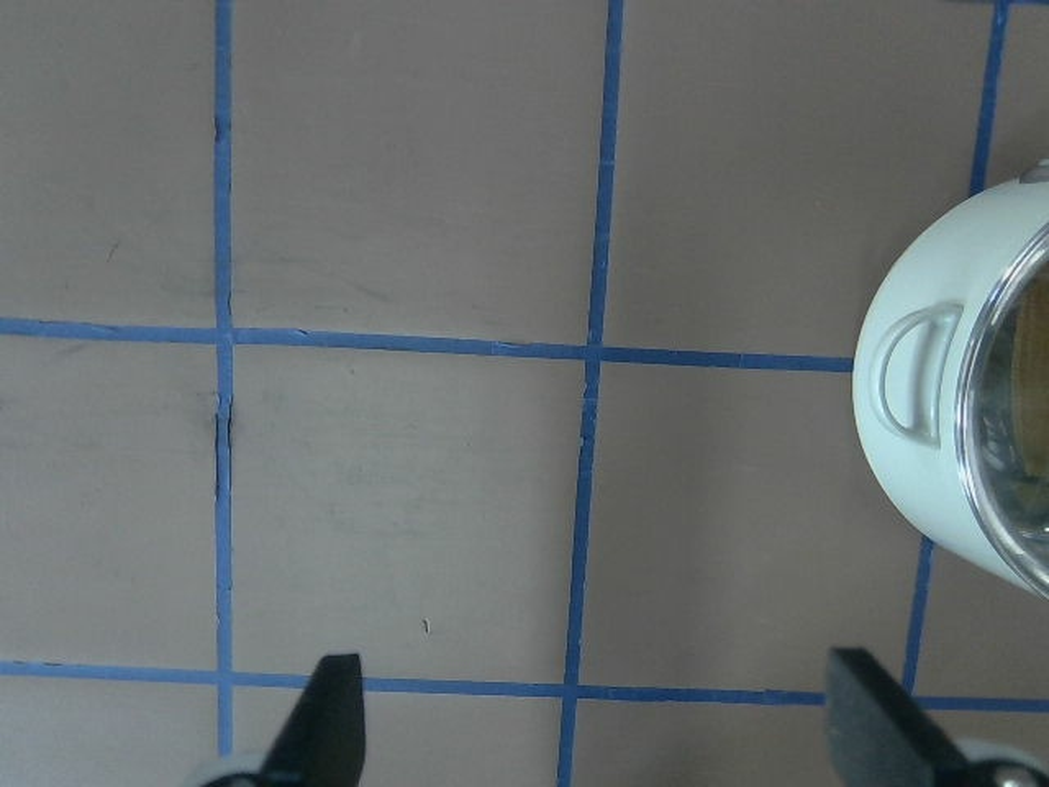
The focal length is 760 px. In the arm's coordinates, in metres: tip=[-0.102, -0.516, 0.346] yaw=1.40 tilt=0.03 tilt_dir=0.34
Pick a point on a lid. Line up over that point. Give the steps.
Lid: pixel (1003, 394)
Where the gripper would land: (539, 412)
Error right in the picture: about 0.297 m
Error up in the picture: about 0.011 m
Picture right, in the arm's axes = (cos(yaw), sin(yaw)) = (cos(1.40), sin(1.40)) = (0.170, 0.985)
Picture up, in the arm's axes = (-sin(yaw), cos(yaw)) = (-0.985, 0.170)
Move = error right * picture right + error up * picture up = 0.297 * (0.170, 0.985) + 0.011 * (-0.985, 0.170) = (0.040, 0.294) m
Target = tip + move = (-0.102, -0.516) + (0.040, 0.294) = (-0.062, -0.222) m
Distance to move = sqrt(0.040^2 + 0.294^2) = 0.297 m
Lined up before moving (within 0.02 m)? 0.297 >= 0.02, so no
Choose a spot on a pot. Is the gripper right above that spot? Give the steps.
Pot: pixel (953, 351)
Where the gripper would land: (539, 412)
Error right in the picture: about 0.207 m
Error up in the picture: about 0.047 m
Picture right, in the arm's axes = (cos(yaw), sin(yaw)) = (cos(1.40), sin(1.40)) = (0.170, 0.985)
Picture up, in the arm's axes = (-sin(yaw), cos(yaw)) = (-0.985, 0.170)
Move = error right * picture right + error up * picture up = 0.207 * (0.170, 0.985) + 0.047 * (-0.985, 0.170) = (-0.011, 0.212) m
Target = tip + move = (-0.102, -0.516) + (-0.011, 0.212) = (-0.113, -0.304) m
Distance to move = sqrt((-0.011)^2 + 0.212^2) = 0.212 m
Lined up (within 0.02 m)? 0.212 >= 0.02, so no
